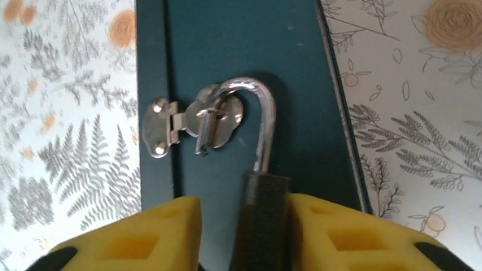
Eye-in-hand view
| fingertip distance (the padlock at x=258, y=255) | 2 centimetres |
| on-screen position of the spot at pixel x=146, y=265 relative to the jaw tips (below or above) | below |
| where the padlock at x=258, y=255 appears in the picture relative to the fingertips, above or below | below |
